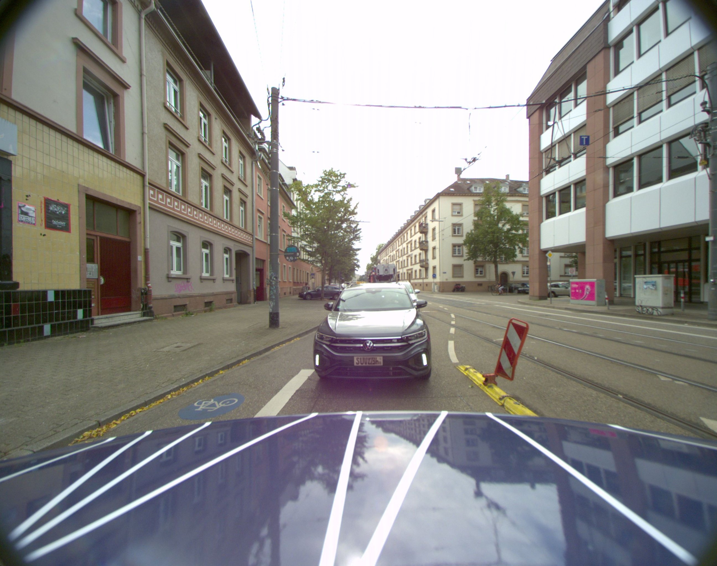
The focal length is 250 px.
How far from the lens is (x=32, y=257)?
222 inches

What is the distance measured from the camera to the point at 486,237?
32709mm

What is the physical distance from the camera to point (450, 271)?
127 feet

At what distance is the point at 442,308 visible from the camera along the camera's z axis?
15835mm

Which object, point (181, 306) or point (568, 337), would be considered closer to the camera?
point (568, 337)

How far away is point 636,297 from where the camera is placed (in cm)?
1106

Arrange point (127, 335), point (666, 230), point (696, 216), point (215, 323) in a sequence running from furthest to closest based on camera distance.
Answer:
point (666, 230)
point (696, 216)
point (215, 323)
point (127, 335)

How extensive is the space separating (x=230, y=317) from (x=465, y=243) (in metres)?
31.9

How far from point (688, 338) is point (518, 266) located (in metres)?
35.7

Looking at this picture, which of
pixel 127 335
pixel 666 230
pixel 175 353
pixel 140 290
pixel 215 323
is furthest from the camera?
pixel 666 230

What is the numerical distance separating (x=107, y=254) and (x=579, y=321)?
1700 centimetres

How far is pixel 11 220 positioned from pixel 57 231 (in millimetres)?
813

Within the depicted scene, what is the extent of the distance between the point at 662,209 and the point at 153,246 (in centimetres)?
2182

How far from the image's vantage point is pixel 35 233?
18.8 ft

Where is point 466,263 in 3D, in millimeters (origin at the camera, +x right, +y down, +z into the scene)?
(16494, -3415, 38831)

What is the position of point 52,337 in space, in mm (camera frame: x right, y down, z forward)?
(-7198, 1220, 5892)

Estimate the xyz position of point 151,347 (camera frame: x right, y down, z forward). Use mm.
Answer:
(-5157, 1519, 6219)

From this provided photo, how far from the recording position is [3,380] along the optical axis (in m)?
3.98

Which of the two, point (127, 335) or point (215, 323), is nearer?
point (127, 335)

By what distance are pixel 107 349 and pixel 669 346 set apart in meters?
13.5

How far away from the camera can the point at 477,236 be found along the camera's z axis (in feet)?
108

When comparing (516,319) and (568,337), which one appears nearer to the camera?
(568,337)

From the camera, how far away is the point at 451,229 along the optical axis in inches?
1521
